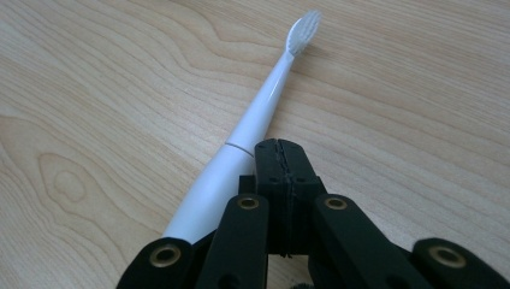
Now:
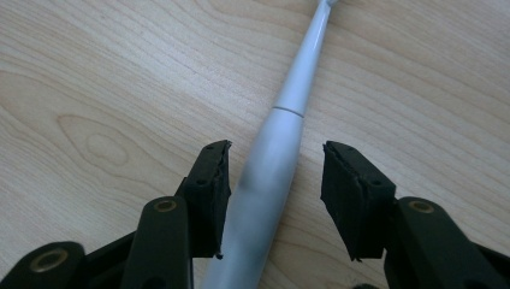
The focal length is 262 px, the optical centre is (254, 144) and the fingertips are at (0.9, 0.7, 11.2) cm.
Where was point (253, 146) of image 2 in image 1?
[195, 182]
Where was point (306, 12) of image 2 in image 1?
[271, 64]
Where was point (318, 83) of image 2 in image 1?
[278, 126]
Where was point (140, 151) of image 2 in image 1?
[97, 188]
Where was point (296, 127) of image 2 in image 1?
[242, 163]
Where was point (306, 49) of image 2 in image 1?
[263, 93]
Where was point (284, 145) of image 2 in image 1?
[224, 179]
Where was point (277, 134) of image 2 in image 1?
[220, 169]
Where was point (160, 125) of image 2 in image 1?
[122, 165]
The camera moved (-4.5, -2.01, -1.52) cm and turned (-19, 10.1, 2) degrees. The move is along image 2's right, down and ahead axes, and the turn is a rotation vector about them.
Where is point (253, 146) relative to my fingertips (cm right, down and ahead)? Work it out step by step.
Match in image 1: (195, 182)
Lens distortion: small
Corrected for the turn = (195, 182) rotated by (19, -10.1, -2) degrees = (143, 97)
Shift in x = 143 - 253 = -110 px
Pixels from centre = 143 - 254 = -111 px
Depth = (focal length * move right - pixels from centre * move ahead) / shift = (262 * (-4.5) - (-111) * (-1.52)) / (-110) = (-1179 - 168.72) / (-110) = -1347.72 / (-110) = 12.3 cm
Right of the camera = (x - centre x) * depth / focal length = (253 - 254) * 12.3 / 262 = 0.0 cm
Down from the camera = (y - centre y) * depth / focal length = (146 - 144) * 12.3 / 262 = 0.1 cm
From the fingertips = (right, down, depth) - fingertips = (0.0, 0.1, 12.3) - (0.9, 0.7, 11.2) = (-0.9, -0.6, 1.1) cm
Would closing now pinch that exact spot? maybe
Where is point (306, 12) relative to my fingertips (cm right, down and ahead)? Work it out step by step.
Match in image 1: (271, 64)
Lens distortion: small
Corrected for the turn = (271, 64) rotated by (19, -10.1, -2) degrees = (218, -47)
Shift in x = 218 - 306 = -88 px
Pixels from centre = 218 - 254 = -36 px
Depth = (focal length * move right - pixels from centre * move ahead) / shift = (262 * (-4.5) - (-36) * (-1.52)) / (-88) = (-1179 - 54.72) / (-88) = -1233.72 / (-88) = 14.0 cm
Right of the camera = (x - centre x) * depth / focal length = (306 - 254) * 14.0 / 262 = 2.8 cm
Down from the camera = (y - centre y) * depth / focal length = (12 - 144) * 14.0 / 262 = -7.1 cm
From the fingertips = (right, down, depth) - fingertips = (2.8, -7.1, 14.0) - (0.9, 0.7, 11.2) = (1.9, -7.8, 2.8) cm
Would closing now pinch that exact spot? no
